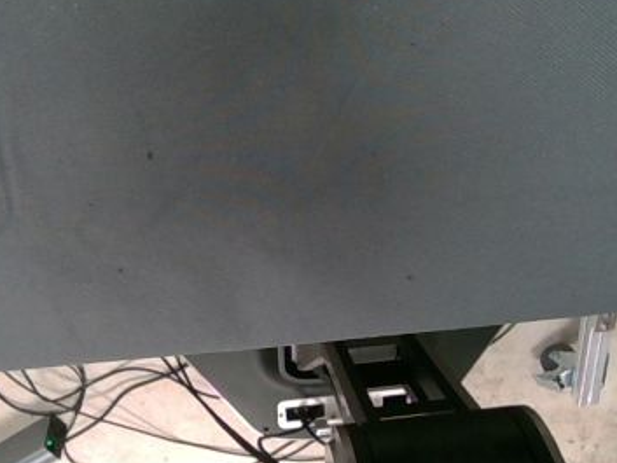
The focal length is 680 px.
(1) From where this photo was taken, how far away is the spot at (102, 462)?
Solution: 143.8 centimeters from the camera.
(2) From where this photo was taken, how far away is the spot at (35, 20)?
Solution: 19.2 centimeters from the camera.
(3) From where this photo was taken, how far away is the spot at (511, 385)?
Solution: 143.9 centimeters from the camera.
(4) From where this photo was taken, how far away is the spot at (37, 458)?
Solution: 131.8 centimeters from the camera.
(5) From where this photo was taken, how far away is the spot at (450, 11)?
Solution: 21.0 centimeters from the camera.
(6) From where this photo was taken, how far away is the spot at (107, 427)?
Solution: 139.1 centimeters from the camera.
